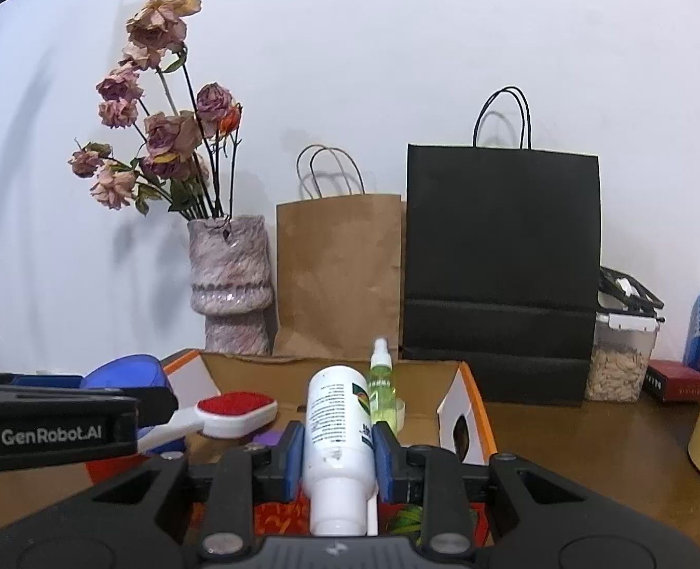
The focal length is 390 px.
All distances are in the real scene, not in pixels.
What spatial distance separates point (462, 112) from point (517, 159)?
0.154 meters

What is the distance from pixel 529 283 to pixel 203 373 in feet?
1.383

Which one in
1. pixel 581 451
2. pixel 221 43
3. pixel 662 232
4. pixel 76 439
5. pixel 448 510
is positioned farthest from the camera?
pixel 221 43

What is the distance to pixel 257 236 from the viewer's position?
578 millimetres

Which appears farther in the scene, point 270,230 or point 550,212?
point 270,230

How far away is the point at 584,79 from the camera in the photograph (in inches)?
18.44

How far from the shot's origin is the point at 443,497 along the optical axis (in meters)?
0.068

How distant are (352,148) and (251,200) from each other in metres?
0.197

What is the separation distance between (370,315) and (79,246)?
78.3 cm

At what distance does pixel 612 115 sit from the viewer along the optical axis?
465 mm

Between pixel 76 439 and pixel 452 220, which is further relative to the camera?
pixel 452 220

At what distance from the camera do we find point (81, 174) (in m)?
0.563

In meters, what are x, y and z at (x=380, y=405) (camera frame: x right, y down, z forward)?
(0.030, 0.117, 0.359)

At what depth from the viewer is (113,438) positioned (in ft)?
0.329

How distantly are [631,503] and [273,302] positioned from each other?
0.597 m

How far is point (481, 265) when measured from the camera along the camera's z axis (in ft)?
1.508

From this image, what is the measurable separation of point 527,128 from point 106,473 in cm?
65.9

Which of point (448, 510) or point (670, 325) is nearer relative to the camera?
point (448, 510)

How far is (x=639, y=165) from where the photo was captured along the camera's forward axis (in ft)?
1.527

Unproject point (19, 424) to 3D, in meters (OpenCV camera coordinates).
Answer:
(-0.087, 0.033, 0.068)

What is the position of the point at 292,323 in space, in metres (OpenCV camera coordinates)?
(-0.091, 0.061, 0.604)

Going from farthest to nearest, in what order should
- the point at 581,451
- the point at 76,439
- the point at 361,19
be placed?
1. the point at 361,19
2. the point at 581,451
3. the point at 76,439

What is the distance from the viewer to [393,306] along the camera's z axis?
53.1 centimetres
